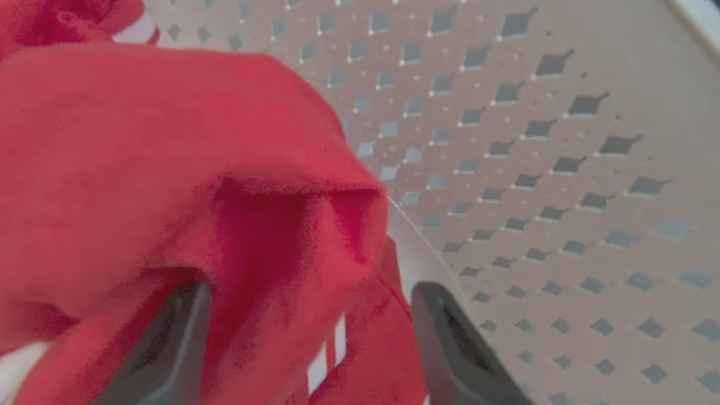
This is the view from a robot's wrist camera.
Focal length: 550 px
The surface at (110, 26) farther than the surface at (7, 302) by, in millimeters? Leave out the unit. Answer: 59
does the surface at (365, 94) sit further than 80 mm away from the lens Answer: Yes
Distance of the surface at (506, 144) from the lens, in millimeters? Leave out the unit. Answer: 151
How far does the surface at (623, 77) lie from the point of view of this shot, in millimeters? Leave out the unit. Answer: 119
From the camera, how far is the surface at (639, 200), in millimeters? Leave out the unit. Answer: 133
